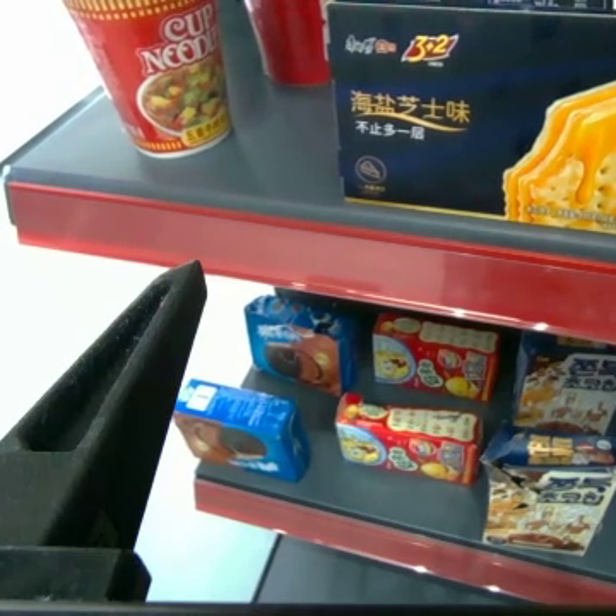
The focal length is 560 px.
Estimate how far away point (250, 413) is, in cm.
56.9
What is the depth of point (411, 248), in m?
0.290
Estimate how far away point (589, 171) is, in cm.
25.9
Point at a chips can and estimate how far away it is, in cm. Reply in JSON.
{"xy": [151, 36], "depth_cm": 29.2}
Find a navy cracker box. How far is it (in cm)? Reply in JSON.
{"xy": [512, 100], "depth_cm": 24.6}
